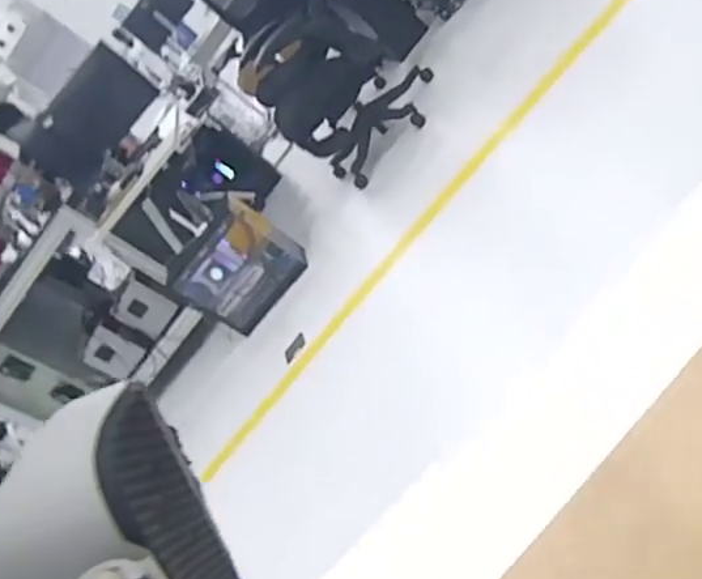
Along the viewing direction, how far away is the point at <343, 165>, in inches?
128.4 in

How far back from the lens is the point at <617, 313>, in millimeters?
501 mm

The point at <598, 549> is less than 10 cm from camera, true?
no

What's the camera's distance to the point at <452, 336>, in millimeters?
1810 mm

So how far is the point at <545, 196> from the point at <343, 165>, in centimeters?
155.9 cm

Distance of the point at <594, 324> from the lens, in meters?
0.515 m

